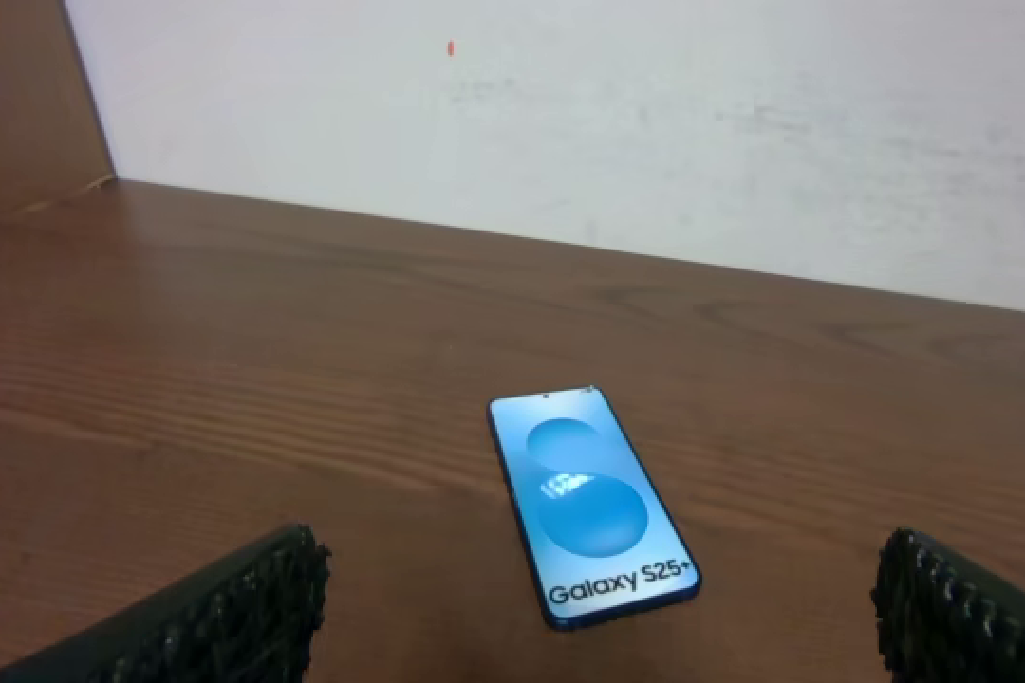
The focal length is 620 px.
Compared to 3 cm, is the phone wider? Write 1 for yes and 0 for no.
1

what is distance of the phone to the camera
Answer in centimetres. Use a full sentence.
The range from the camera to the phone is 29.1 cm.

